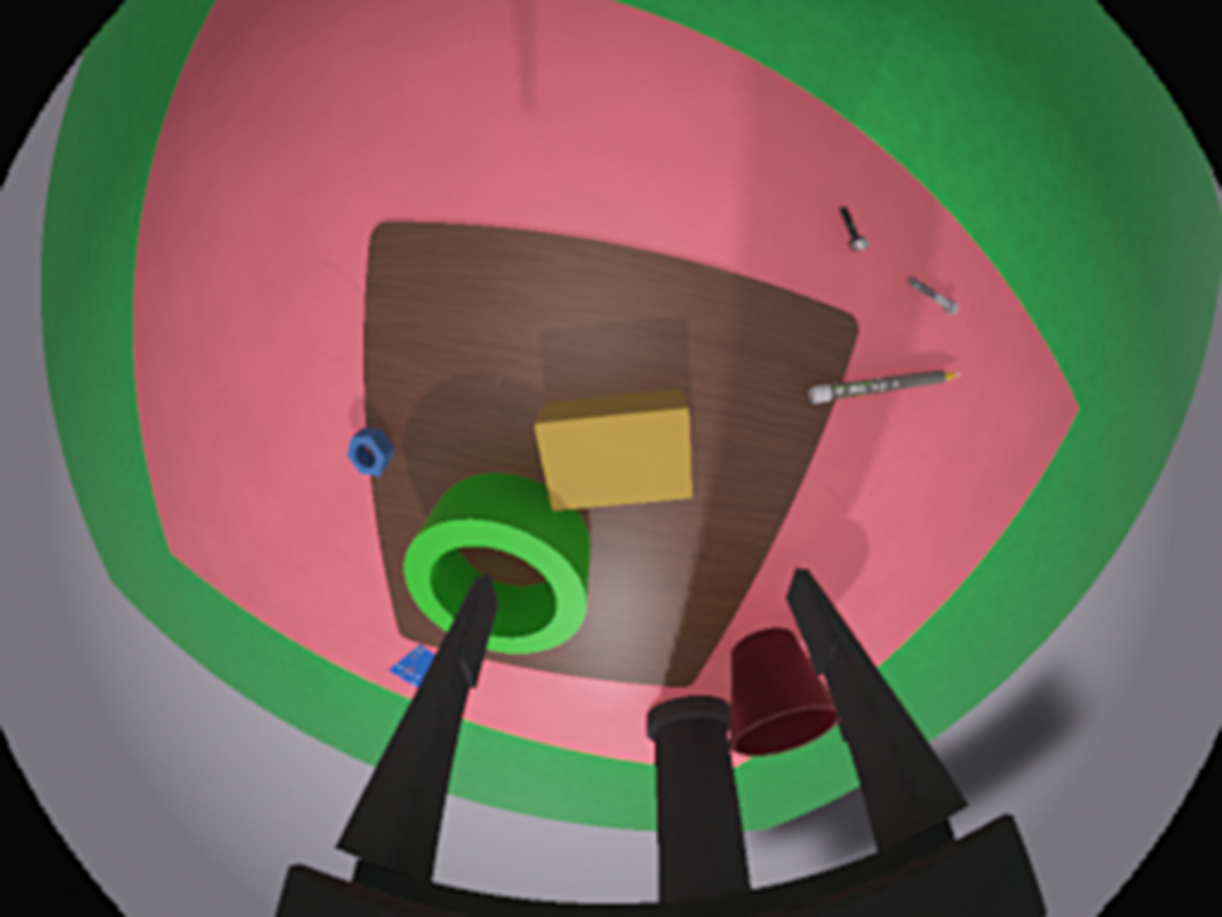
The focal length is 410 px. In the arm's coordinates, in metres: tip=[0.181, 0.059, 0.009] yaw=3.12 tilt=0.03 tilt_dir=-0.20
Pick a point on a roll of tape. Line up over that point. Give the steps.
Roll of tape: pixel (521, 531)
Spot straight below the gripper: (637, 456)
Gap right in the image ≈ -0.056 m
Gap up in the image ≈ -0.031 m
Image right, in the arm's axes = (cos(yaw), sin(yaw)) = (cos(3.12), sin(3.12)) = (-1.000, 0.022)
Image up, in the arm's axes = (-sin(yaw), cos(yaw)) = (-0.022, -1.000)
Move = gap right * image right + gap up * image up = -0.056 * (-1.000, 0.022) + (-0.031) * (-0.022, -1.000) = (0.057, 0.030) m
Target = tip + move = (0.181, 0.059) + (0.057, 0.030) = (0.238, 0.089) m
Length of the move = sqrt(0.057^2 + 0.030^2) = 0.064 m
Lined up already (within 0.02 m)? 0.064 >= 0.02, so no
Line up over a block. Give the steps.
Block: pixel (616, 450)
Spot straight below the gripper: (637, 456)
Gap right in the image ≈ -0.010 m
Gap up in the image ≈ 0.004 m
Image right, in the arm's axes = (cos(yaw), sin(yaw)) = (cos(3.12), sin(3.12)) = (-1.000, 0.022)
Image up, in the arm's axes = (-sin(yaw), cos(yaw)) = (-0.022, -1.000)
Move = gap right * image right + gap up * image up = -0.010 * (-1.000, 0.022) + 0.004 * (-0.022, -1.000) = (0.010, -0.004) m
Target = tip + move = (0.181, 0.059) + (0.010, -0.004) = (0.191, 0.055) m
Length of the move = sqrt(0.010^2 + (-0.004)^2) = 0.011 m
Lined up already (within 0.02 m)? 0.011 < 0.02, so yes
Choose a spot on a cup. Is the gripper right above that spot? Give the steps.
Cup: pixel (774, 691)
Spot straight below the gripper: (637, 456)
Gap right in the image ≈ 0.100 m
Gap up in the image ≈ -0.165 m
Image right, in the arm's axes = (cos(yaw), sin(yaw)) = (cos(3.12), sin(3.12)) = (-1.000, 0.022)
Image up, in the arm's axes = (-sin(yaw), cos(yaw)) = (-0.022, -1.000)
Move = gap right * image right + gap up * image up = 0.100 * (-1.000, 0.022) + (-0.165) * (-0.022, -1.000) = (-0.096, 0.167) m
Target = tip + move = (0.181, 0.059) + (-0.096, 0.167) = (0.085, 0.226) m
Length of the move = sqrt((-0.096)^2 + 0.167^2) = 0.193 m
Lined up (within 0.02 m)? 0.193 >= 0.02, so no
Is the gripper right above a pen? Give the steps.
Pen: pixel (879, 385)
Spot straight below the gripper: (637, 456)
Gap right in the image ≈ 0.138 m
Gap up in the image ≈ 0.035 m
Image right, in the arm's axes = (cos(yaw), sin(yaw)) = (cos(3.12), sin(3.12)) = (-1.000, 0.022)
Image up, in the arm's axes = (-sin(yaw), cos(yaw)) = (-0.022, -1.000)
Move = gap right * image right + gap up * image up = 0.138 * (-1.000, 0.022) + 0.035 * (-0.022, -1.000) = (-0.139, -0.032) m
Target = tip + move = (0.181, 0.059) + (-0.139, -0.032) = (0.042, 0.027) m
Length of the move = sqrt((-0.139)^2 + (-0.032)^2) = 0.143 m
Lined up (within 0.02 m)? 0.143 >= 0.02, so no
